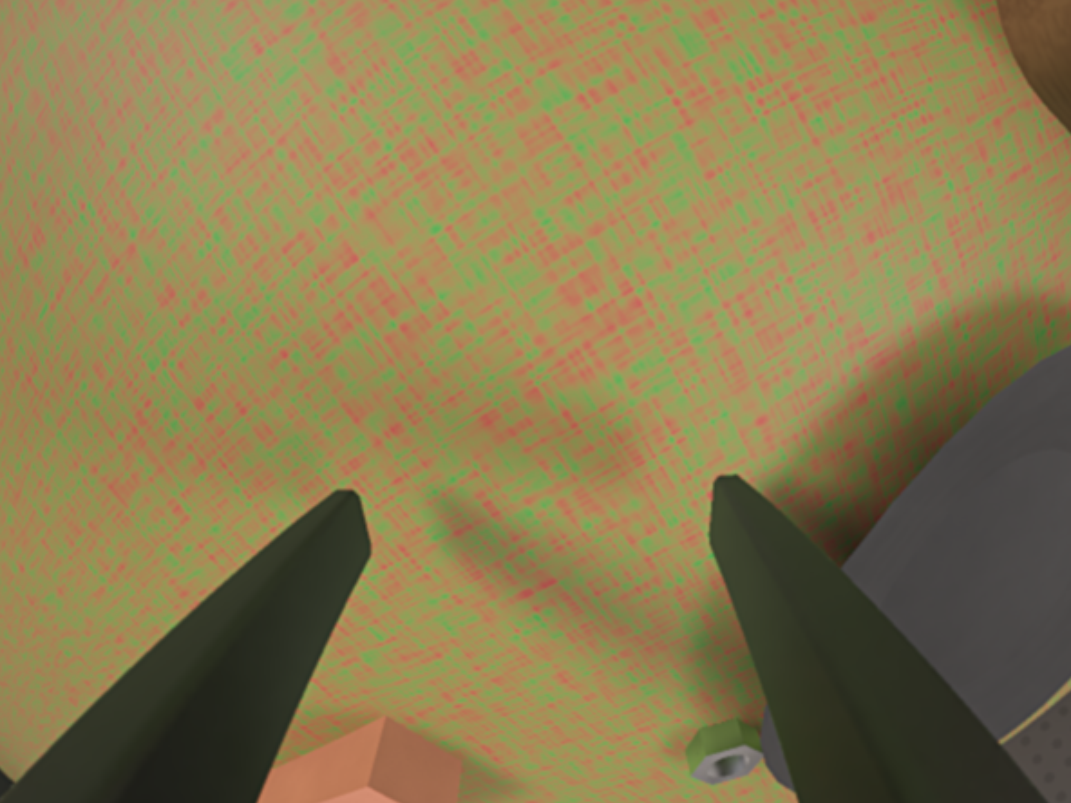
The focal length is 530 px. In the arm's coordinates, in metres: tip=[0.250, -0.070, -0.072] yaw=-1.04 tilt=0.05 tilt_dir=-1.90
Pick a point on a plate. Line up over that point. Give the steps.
Plate: at (1026, 530)
Spot straight below the gripper: (535, 474)
Offset right in the picture ~ 0.178 m
Offset up in the picture ~ -0.038 m
Picture right, in the arm's axes = (cos(yaw), sin(yaw)) = (cos(-1.04), sin(-1.04)) = (0.506, -0.862)
Picture up, in the arm's axes = (-sin(yaw), cos(yaw)) = (0.862, 0.506)
Move = offset right * picture right + offset up * picture up = 0.178 * (0.506, -0.862) + (-0.038) * (0.862, 0.506) = (0.057, -0.173) m
Goal = tip + move = (0.250, -0.070) + (0.057, -0.173) = (0.307, -0.243) m
Distance to move = sqrt(0.057**2 + (-0.173)**2) = 0.182 m
Lined up before moving (within 0.02 m)? 0.182 >= 0.02, so no
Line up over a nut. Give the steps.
Nut: at (719, 746)
Spot straight below the gripper: (535, 474)
Offset right in the picture ~ 0.059 m
Offset up in the picture ~ -0.113 m
Picture right, in the arm's axes = (cos(yaw), sin(yaw)) = (cos(-1.04), sin(-1.04)) = (0.506, -0.862)
Picture up, in the arm's axes = (-sin(yaw), cos(yaw)) = (0.862, 0.506)
Move = offset right * picture right + offset up * picture up = 0.059 * (0.506, -0.862) + (-0.113) * (0.862, 0.506) = (-0.068, -0.108) m
Goal = tip + move = (0.250, -0.070) + (-0.068, -0.108) = (0.182, -0.178) m
Distance to move = sqrt((-0.068)**2 + (-0.108)**2) = 0.128 m
Lined up before moving (within 0.02 m)? 0.128 >= 0.02, so no
